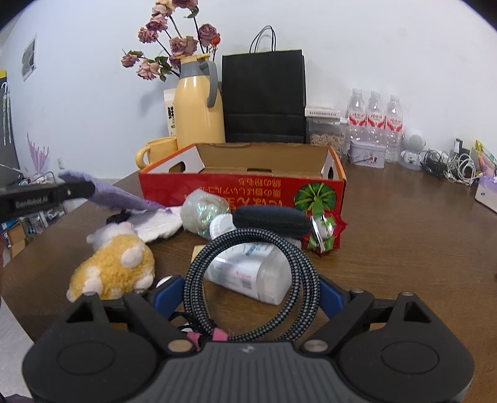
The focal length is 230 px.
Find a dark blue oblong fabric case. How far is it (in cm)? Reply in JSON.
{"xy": [272, 222], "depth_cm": 19.6}
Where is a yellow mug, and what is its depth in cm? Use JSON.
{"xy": [158, 152], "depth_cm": 59.2}
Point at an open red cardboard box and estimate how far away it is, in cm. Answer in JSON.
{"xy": [242, 192], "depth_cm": 32.6}
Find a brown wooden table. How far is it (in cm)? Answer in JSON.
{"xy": [404, 236], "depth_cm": 29.0}
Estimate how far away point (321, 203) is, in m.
0.307
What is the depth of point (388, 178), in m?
0.504
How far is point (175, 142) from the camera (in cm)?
60.8
